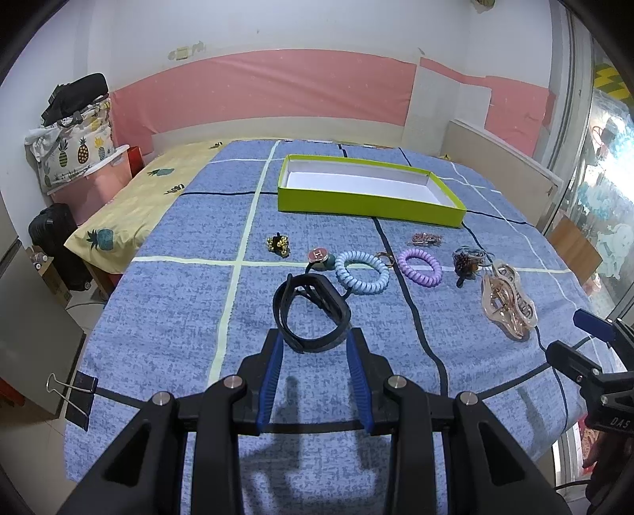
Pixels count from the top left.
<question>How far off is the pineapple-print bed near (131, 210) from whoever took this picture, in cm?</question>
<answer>76.5 cm</answer>
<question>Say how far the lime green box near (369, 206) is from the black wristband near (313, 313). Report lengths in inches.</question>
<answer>6.8 in</answer>
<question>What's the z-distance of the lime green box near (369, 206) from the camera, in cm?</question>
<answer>30.2 cm</answer>
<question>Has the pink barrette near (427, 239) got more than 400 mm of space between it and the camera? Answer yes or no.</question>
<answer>No</answer>
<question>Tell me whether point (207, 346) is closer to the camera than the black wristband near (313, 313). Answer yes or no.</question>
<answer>Yes</answer>
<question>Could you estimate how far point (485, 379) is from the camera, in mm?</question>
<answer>147 mm</answer>
